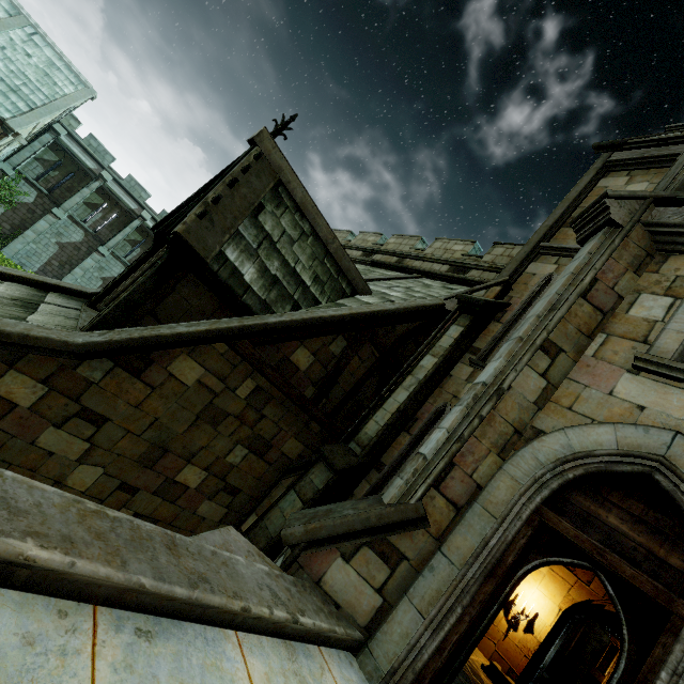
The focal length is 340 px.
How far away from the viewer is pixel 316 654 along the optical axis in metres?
3.58

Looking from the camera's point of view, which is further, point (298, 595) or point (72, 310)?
point (72, 310)

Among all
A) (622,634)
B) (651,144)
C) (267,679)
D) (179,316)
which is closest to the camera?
(267,679)

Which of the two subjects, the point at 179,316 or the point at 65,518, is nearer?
the point at 65,518

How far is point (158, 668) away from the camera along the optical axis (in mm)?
2172

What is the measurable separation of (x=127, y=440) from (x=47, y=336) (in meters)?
2.30

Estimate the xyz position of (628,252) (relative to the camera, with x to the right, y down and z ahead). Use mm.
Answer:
(4546, -1414, 5418)

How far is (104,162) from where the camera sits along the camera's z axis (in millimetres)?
29734

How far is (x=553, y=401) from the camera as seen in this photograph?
190 inches

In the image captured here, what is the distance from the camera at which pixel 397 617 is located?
4.10 metres

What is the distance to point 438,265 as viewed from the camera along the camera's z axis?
14.2 m

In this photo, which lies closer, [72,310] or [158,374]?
[158,374]

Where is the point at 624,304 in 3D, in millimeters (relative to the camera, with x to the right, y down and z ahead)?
(4285, -575, 5184)

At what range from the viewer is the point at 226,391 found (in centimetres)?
701

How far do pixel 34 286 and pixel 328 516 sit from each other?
8.46 m

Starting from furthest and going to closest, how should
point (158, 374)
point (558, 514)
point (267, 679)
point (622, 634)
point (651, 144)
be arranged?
point (651, 144) > point (158, 374) > point (558, 514) > point (622, 634) > point (267, 679)

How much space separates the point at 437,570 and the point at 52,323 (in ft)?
24.2

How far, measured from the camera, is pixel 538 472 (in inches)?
167

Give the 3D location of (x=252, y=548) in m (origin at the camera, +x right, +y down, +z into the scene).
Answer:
(-1.01, 2.35, 3.89)

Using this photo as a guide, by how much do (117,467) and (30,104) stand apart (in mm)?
27853

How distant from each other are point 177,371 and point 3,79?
27843 mm

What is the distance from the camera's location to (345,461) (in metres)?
7.26

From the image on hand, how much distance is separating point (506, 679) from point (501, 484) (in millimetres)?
6353
